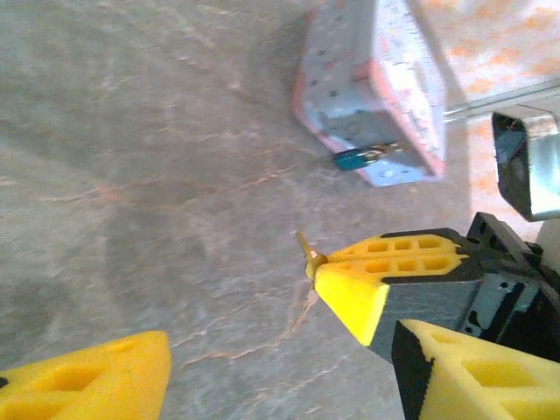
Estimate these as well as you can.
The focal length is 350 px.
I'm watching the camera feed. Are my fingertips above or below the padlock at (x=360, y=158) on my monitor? The fingertips appear below the padlock at (x=360, y=158) in the image.
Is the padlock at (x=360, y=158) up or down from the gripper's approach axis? Move down.
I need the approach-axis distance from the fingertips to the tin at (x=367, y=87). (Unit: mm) Around 193 mm forward.
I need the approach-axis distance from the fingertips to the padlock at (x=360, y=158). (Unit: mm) Around 248 mm forward.
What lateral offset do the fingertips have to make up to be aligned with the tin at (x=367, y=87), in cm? About 6.2 cm right, I think.
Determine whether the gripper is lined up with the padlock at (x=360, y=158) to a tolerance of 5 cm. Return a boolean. False
